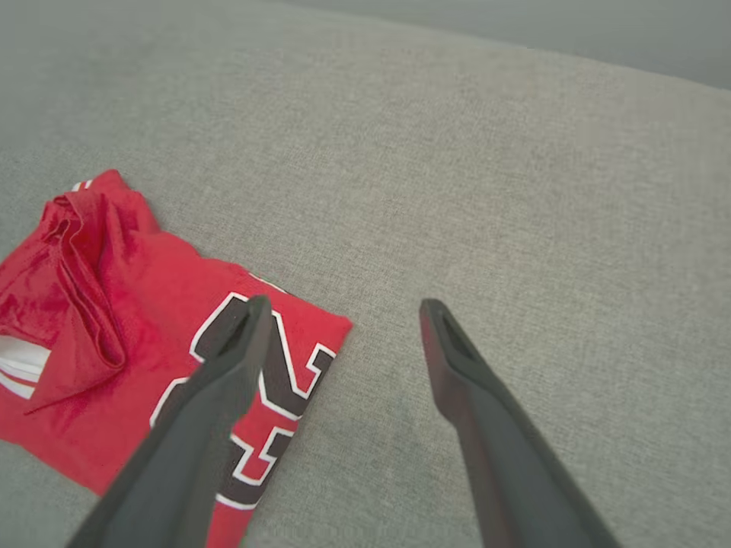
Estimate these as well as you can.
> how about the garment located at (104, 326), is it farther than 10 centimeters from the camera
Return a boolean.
true
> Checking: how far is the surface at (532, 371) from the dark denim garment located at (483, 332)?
not visible
